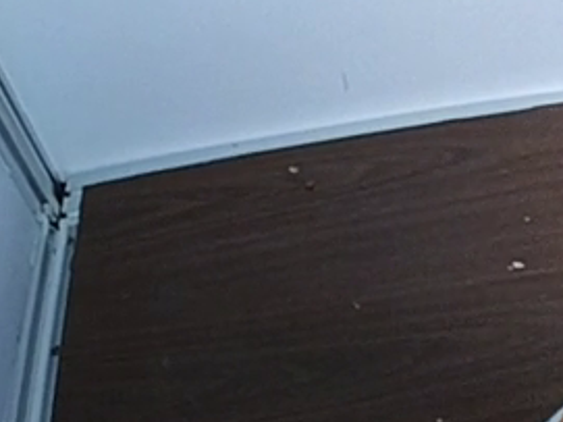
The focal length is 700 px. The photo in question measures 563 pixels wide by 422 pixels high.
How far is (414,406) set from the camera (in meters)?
0.45

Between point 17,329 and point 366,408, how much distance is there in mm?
318

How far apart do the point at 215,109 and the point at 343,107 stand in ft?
0.40

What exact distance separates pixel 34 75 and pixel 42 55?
0.02 m

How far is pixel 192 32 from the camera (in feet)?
1.94

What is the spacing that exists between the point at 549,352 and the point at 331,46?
1.047 ft

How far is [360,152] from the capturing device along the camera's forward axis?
62.4 cm

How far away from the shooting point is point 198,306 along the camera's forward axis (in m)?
0.53

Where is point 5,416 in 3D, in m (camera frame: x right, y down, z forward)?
(-0.223, 0.166, 0.518)

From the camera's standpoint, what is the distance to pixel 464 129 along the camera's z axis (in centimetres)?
62.3

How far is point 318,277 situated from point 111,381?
176mm

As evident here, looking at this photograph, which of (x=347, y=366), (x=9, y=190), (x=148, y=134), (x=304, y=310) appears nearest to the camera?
(x=347, y=366)

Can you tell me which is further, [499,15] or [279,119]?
[279,119]

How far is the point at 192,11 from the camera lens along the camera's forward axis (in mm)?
578

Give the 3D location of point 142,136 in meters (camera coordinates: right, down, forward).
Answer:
(-0.133, -0.073, 0.663)

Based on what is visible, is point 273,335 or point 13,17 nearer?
point 273,335

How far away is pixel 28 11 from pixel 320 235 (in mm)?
314

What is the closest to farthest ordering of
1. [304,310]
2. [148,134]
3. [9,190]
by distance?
[304,310]
[9,190]
[148,134]

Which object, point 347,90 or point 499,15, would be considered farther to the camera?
point 347,90

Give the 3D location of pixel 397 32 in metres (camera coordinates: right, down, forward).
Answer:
(0.105, -0.158, 0.605)

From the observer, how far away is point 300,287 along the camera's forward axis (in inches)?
20.85

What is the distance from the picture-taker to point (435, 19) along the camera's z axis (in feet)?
1.96

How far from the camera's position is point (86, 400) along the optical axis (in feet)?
1.60
